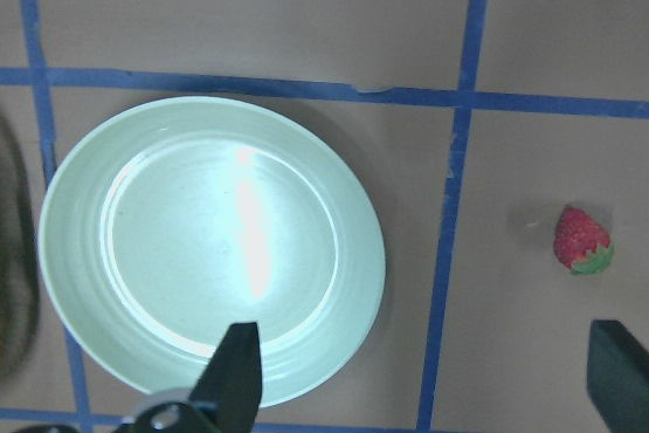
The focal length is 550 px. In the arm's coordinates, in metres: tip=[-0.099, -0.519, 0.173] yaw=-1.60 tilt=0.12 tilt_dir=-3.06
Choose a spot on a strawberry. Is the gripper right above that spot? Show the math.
Strawberry: at (582, 247)
Going straight down, the gripper lands at: (405, 177)
Error right in the picture ≈ 0.098 m
Error up in the picture ≈ -0.035 m
Picture right, in the arm's axes = (cos(yaw), sin(yaw)) = (cos(-1.60), sin(-1.60)) = (-0.029, -1.000)
Picture up, in the arm's axes = (-sin(yaw), cos(yaw)) = (1.000, -0.029)
Move = error right × picture right + error up × picture up = 0.098 × (-0.029, -1.000) + (-0.035) × (1.000, -0.029) = (-0.038, -0.097) m
Target = tip + move = (-0.099, -0.519) + (-0.038, -0.097) = (-0.137, -0.616) m
Length of the move = √((-0.038)² + (-0.097)²) = 0.104 m
Lined up (within 0.02 m)? 0.104 ≥ 0.02, so no
